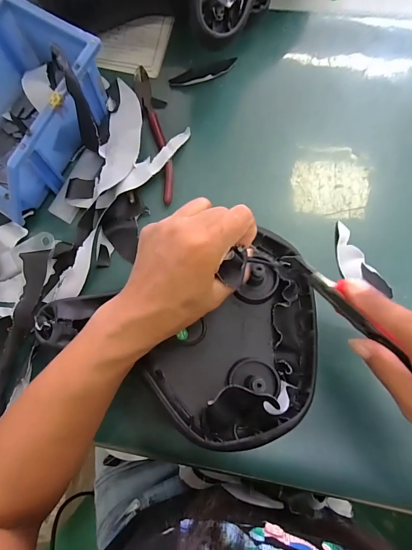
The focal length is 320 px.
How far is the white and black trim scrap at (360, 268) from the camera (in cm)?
31.6
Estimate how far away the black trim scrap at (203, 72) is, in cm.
35.3
